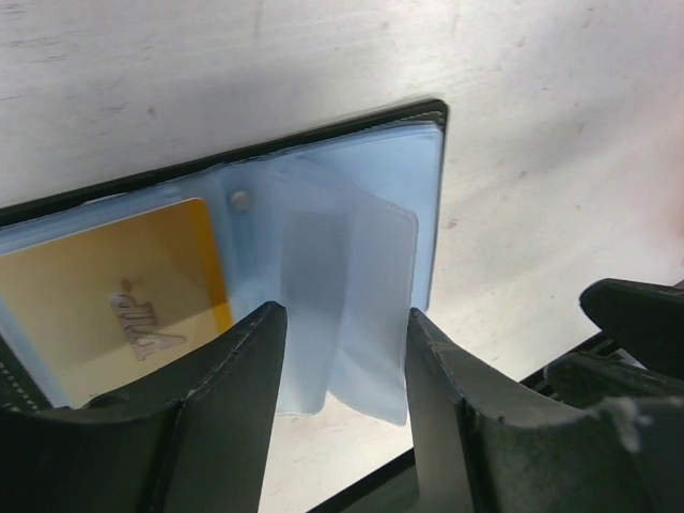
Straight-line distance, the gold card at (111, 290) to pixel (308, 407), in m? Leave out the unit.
0.094
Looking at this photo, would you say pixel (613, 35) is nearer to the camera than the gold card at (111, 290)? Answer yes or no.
No.
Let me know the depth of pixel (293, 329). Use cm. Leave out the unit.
16.7
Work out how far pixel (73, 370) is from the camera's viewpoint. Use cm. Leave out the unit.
14.1
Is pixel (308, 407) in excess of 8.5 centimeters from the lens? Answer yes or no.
Yes.
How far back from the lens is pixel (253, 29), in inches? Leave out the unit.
4.8
